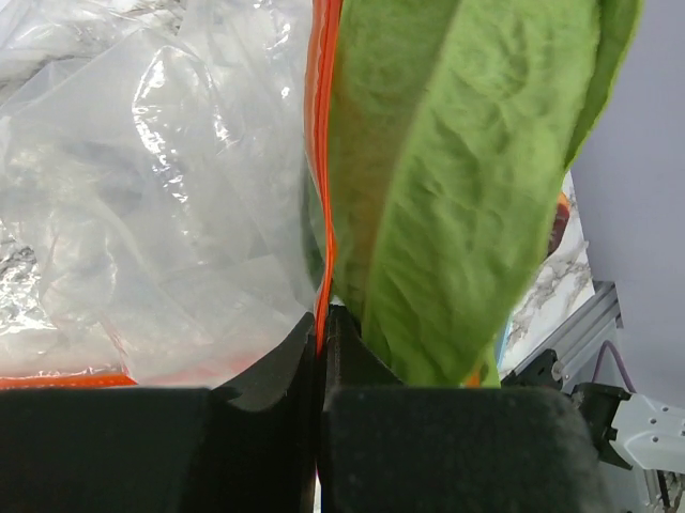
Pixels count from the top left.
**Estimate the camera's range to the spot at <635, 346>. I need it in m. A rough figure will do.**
That's 0.74 m.

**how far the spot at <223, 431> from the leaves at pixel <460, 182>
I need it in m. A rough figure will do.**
It comes to 0.09 m.

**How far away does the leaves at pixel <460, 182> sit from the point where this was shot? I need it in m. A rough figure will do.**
0.10 m.

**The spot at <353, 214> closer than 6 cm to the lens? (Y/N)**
N

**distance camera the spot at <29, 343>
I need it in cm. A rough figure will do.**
28 cm or so.

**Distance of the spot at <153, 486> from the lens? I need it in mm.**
It's 29 mm away.

